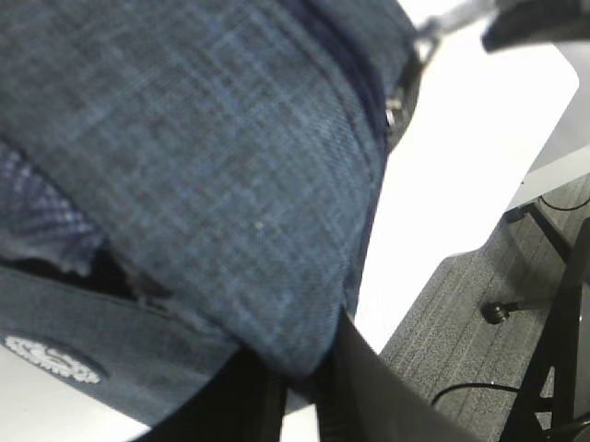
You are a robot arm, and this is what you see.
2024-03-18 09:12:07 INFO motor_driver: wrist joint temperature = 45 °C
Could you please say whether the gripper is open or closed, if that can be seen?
It's not clear from this view.
For the log: distance between the caster at <494, 313> and the spot at pixel <365, 350>?
roughly 147.5 cm
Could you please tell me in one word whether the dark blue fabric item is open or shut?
Open
What's the z-distance of the spot at pixel <531, 389> from the camera?
roughly 41.2 cm
camera to the spot at pixel <424, 266> distance pls
roughly 36.8 cm
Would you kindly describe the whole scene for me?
A dark blue fabric item, with a round white logo on a patch, is seen up close and partly blurred on a white surface. Beyond the edge of that surface there is a grey carpeted floor with black wheeled legs and dark cables.
Need depth of the caster at <494, 313> from the camera.
roughly 140.3 cm
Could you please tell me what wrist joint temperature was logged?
45 °C
